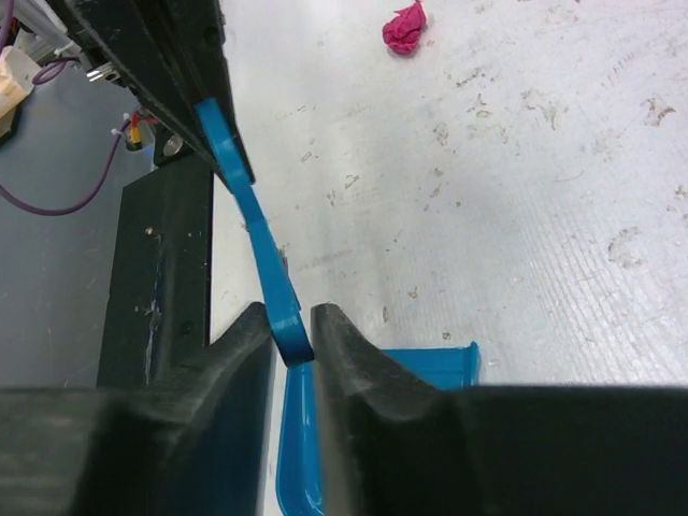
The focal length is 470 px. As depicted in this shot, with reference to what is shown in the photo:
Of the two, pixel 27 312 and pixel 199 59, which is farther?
pixel 27 312

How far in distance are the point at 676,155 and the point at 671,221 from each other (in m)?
0.044

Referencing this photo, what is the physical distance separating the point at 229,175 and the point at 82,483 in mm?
162

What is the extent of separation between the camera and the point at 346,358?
96 millimetres

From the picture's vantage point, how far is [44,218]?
1.998 ft

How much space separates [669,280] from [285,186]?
0.941ft

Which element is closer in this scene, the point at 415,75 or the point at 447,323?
the point at 447,323

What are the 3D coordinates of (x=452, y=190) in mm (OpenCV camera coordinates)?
(77, -48, 344)

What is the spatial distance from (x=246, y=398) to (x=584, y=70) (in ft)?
1.148

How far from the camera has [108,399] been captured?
31 millimetres

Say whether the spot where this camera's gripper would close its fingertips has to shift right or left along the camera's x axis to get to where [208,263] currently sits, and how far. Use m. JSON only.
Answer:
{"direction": "left", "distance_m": 0.111}

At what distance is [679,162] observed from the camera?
0.934 feet

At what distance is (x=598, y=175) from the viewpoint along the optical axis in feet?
0.992

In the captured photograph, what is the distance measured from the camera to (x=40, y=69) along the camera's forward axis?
833 millimetres

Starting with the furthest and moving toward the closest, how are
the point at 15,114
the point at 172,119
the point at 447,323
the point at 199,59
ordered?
the point at 15,114 → the point at 447,323 → the point at 172,119 → the point at 199,59

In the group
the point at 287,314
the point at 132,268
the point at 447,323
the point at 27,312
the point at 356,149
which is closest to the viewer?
the point at 287,314

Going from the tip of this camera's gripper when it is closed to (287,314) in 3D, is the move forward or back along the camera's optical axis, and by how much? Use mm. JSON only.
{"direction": "back", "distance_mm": 26}

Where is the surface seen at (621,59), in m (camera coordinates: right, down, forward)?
(0.185, -0.133, 0.327)

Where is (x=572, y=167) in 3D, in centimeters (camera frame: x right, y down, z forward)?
(14.5, -5.8, 31.2)

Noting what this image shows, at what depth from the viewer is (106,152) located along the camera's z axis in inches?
23.53

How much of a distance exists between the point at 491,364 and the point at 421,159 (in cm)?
16.3

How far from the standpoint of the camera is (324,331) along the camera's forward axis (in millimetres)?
114

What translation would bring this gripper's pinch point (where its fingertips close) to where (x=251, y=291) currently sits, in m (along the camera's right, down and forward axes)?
(-0.062, 0.011, 0.241)

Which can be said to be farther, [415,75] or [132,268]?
[132,268]

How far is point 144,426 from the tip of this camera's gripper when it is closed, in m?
0.114

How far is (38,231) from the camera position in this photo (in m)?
0.603

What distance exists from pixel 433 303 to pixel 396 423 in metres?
0.280
